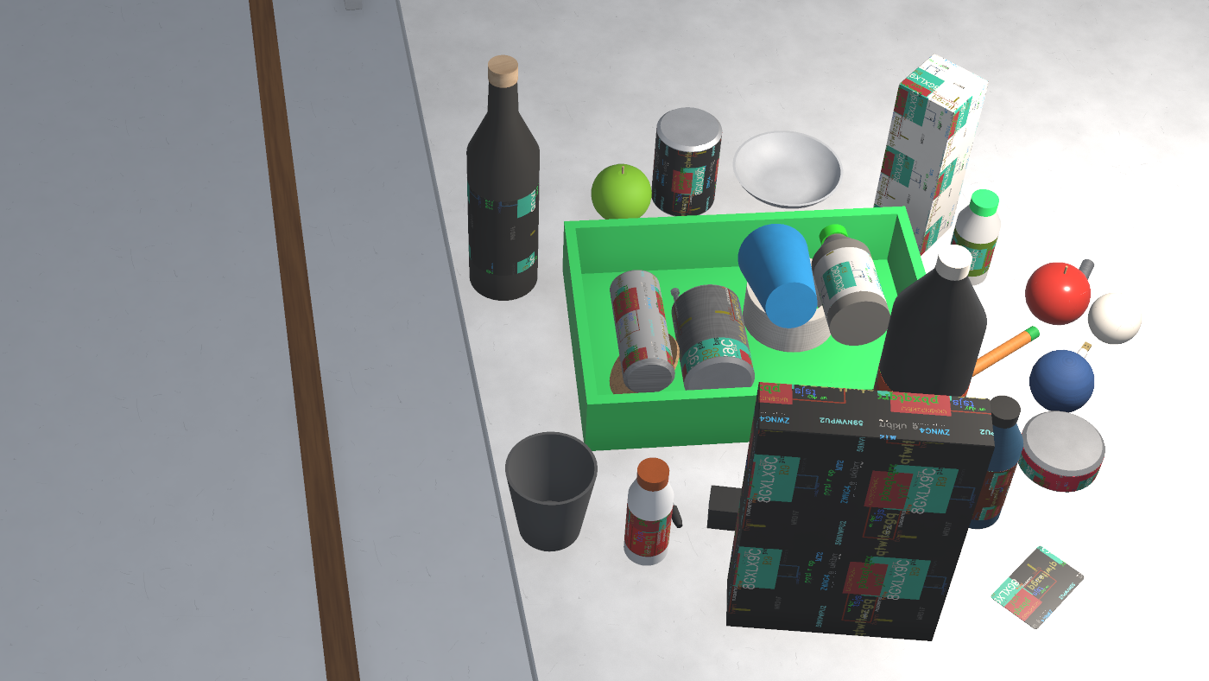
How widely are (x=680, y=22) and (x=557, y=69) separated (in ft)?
0.61

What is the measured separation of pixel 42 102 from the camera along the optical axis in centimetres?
353.4

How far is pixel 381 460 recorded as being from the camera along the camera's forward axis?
2975mm

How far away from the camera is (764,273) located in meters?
1.84

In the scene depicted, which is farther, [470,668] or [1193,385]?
[470,668]

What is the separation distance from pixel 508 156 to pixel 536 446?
0.999 feet

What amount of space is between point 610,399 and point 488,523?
3.789ft

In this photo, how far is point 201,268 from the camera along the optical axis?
3251mm

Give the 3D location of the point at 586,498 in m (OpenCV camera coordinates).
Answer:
(-0.017, 0.149, 1.697)

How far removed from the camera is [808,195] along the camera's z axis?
2097 millimetres

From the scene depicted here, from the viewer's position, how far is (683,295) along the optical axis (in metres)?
1.90

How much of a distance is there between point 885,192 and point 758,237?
20.9 centimetres

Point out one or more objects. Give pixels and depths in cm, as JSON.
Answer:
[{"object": "can", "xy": [1061, 451], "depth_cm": 181.5}, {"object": "ball", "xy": [1115, 318], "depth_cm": 192.3}]

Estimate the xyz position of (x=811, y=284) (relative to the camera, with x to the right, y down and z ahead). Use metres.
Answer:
(0.210, -0.057, 1.821)

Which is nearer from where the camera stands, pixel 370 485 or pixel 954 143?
pixel 954 143

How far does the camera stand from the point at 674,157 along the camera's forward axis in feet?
6.56

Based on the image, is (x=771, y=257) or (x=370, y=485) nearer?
(x=771, y=257)

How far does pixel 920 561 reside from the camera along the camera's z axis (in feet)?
5.26
